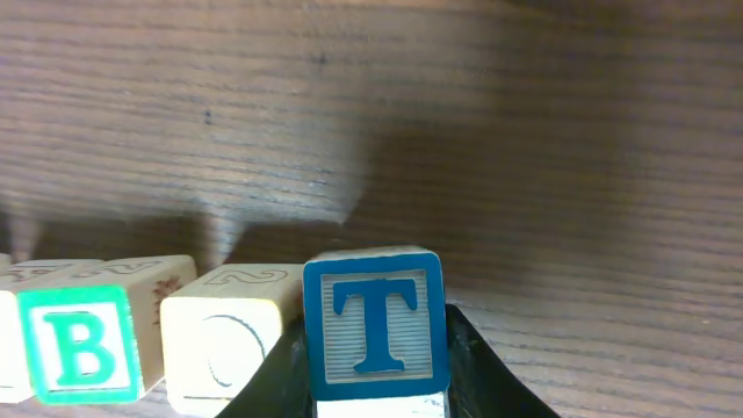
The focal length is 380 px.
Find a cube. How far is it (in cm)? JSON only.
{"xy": [228, 314], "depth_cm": 8.6}
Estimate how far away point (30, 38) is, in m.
0.12
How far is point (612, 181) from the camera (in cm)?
10.4
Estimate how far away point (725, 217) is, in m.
0.10
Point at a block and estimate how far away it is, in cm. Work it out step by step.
Pixel: (375, 321)
Endpoints: (305, 328), (443, 318)
Span in pixels = √((443 − 305)² + (328 − 318)²) = 138 px
Actual span ≈ 3.0 cm
Depth = focal length × actual span / span in pixels = 380 × 3.0 / 138 = 8.3 cm
